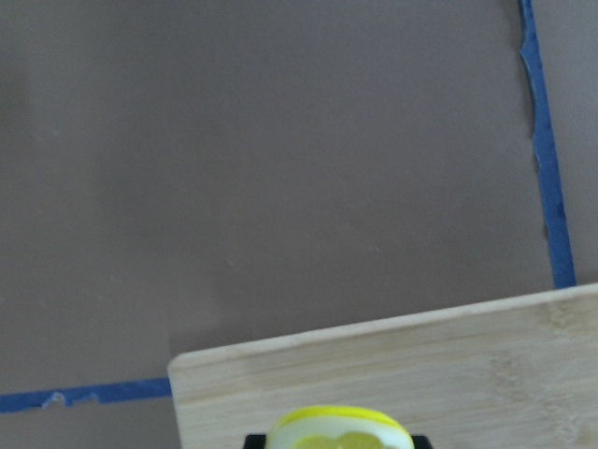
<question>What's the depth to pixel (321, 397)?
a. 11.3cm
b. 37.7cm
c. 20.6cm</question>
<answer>c</answer>
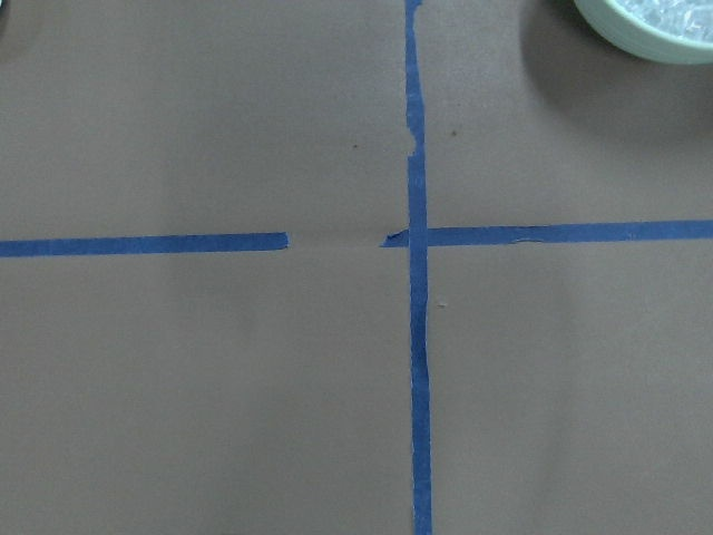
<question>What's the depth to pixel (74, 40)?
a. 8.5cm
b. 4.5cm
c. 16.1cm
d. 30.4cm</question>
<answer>d</answer>
